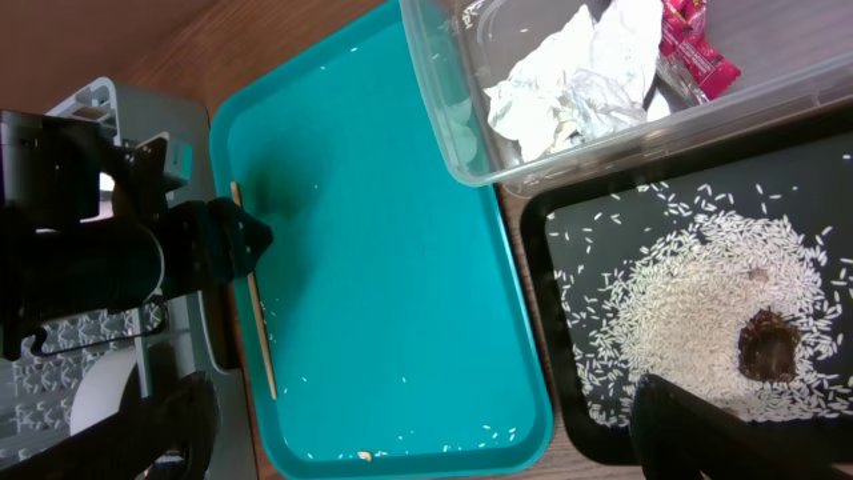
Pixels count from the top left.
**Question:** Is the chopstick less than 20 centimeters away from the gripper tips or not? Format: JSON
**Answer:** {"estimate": false}

